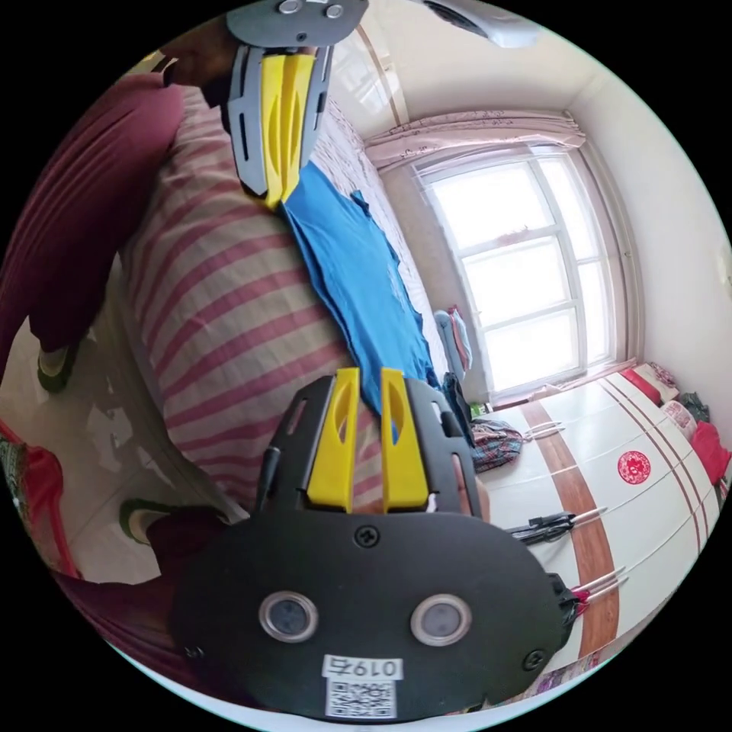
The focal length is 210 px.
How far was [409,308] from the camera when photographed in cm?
100.5

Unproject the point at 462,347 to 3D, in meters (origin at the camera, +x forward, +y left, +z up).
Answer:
(2.482, -1.159, 0.294)

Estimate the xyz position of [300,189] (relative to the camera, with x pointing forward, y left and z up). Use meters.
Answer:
(0.269, 0.113, 0.301)

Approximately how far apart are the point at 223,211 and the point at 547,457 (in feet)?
10.150

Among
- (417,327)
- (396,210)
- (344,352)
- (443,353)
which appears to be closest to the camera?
(344,352)

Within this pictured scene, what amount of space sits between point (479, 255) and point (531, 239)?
0.947 m

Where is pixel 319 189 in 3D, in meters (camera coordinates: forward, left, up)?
(0.354, 0.105, 0.388)

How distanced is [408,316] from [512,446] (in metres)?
2.289

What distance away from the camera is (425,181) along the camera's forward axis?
7.691 feet

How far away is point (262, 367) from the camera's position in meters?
0.228

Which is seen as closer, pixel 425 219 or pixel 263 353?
pixel 263 353

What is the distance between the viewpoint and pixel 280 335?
231 millimetres

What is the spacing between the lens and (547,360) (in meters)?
2.985

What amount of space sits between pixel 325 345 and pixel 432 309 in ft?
10.047

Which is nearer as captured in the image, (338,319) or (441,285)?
(338,319)

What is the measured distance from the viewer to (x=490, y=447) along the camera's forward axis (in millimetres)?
2165

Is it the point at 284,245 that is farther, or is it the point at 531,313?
the point at 531,313

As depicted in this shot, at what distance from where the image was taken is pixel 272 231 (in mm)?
219

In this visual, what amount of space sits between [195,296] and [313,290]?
0.150 metres

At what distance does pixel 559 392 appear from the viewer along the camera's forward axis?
271.6cm

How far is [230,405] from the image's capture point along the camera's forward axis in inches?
9.35

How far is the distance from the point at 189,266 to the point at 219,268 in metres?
0.048

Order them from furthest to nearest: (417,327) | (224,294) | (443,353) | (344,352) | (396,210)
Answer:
(396,210)
(443,353)
(417,327)
(344,352)
(224,294)
